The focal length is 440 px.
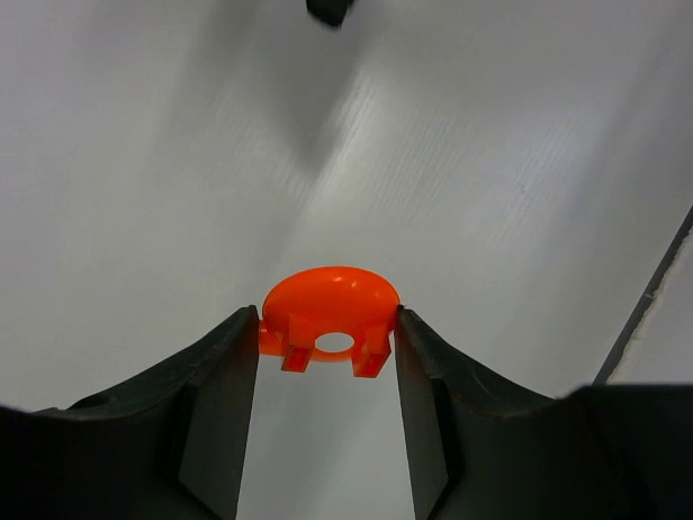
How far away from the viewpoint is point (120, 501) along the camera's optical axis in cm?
6.0

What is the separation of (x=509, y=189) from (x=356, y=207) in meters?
0.113

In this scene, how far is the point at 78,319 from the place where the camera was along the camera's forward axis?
0.985 feet

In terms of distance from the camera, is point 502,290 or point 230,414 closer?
point 230,414

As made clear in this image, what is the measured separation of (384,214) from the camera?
31.3 centimetres

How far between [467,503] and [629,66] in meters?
0.364

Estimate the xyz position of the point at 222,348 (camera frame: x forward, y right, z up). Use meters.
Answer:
(0.105, -0.030, -0.021)

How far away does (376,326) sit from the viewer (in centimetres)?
13.7

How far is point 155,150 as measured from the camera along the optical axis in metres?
0.295

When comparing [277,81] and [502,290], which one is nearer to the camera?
[277,81]

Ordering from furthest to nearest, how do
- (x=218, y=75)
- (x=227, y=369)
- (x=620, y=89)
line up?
(x=620, y=89) > (x=218, y=75) > (x=227, y=369)

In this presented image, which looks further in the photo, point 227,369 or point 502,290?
point 502,290

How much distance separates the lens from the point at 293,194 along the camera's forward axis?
1.004 ft

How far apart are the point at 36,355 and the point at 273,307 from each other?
25.6 centimetres

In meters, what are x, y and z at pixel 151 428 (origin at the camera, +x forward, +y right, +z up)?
(0.064, -0.029, -0.025)

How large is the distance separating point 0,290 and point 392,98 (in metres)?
0.297

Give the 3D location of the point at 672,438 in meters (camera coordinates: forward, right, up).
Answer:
(0.031, 0.024, -0.013)

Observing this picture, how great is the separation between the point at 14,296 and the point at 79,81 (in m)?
0.150

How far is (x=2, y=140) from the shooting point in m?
0.286

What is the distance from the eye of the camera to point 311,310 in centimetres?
13.4

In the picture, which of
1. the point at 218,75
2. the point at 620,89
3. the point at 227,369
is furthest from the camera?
the point at 620,89

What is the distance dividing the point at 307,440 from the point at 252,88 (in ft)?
0.829

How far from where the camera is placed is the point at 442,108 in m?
0.310
